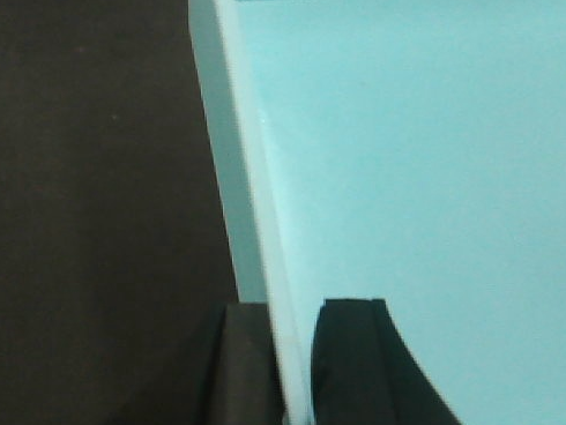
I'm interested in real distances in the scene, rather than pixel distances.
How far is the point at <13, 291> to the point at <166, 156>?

196 millimeters

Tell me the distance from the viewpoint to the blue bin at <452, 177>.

225 millimeters

